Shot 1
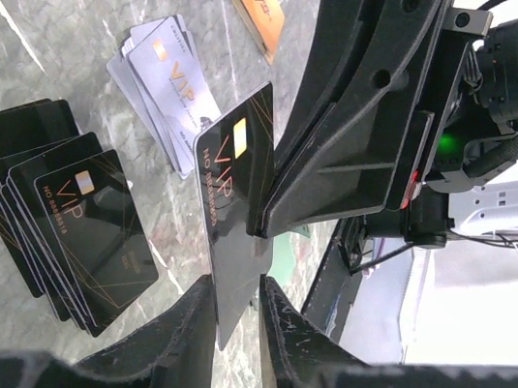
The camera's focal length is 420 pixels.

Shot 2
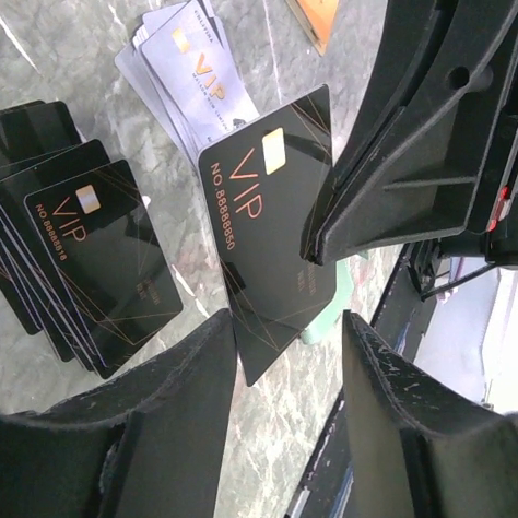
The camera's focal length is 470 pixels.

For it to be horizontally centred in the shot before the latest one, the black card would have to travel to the right.
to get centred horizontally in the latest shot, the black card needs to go right.
